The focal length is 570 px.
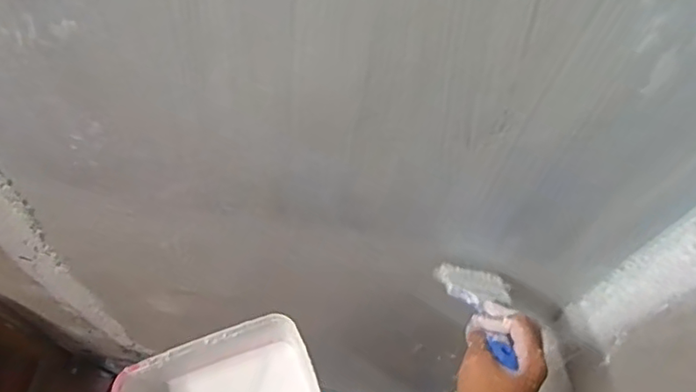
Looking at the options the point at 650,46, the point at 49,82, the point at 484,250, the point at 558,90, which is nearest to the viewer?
the point at 650,46

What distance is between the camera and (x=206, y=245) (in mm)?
804

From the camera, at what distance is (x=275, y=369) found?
0.623 metres

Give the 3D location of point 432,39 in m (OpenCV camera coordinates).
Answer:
(0.061, -0.116, 0.423)

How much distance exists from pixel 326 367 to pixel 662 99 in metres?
0.986

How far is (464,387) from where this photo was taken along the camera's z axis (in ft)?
1.866

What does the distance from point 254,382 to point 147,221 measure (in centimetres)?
29.4

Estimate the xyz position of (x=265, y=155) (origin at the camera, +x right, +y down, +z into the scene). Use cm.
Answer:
(-8.9, -4.4, 60.0)

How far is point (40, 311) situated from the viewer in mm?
1162

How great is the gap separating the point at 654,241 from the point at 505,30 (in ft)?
1.161

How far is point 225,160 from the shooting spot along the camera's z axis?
0.617 m

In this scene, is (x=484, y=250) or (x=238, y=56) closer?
(x=238, y=56)

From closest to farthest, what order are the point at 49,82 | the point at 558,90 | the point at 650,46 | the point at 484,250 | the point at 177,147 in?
the point at 650,46, the point at 558,90, the point at 49,82, the point at 177,147, the point at 484,250

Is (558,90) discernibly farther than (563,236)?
No

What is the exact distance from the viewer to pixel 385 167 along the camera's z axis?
22.89 inches

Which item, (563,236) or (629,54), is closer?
(629,54)

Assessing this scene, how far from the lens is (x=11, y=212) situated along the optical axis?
0.785 m

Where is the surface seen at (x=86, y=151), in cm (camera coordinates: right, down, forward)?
(-29.8, -5.1, 62.5)

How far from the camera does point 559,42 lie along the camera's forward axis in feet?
1.350

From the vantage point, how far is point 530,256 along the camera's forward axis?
0.713 m

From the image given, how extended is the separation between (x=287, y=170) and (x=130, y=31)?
23.0 cm

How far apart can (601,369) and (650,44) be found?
455mm

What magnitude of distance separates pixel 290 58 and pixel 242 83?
0.059 meters
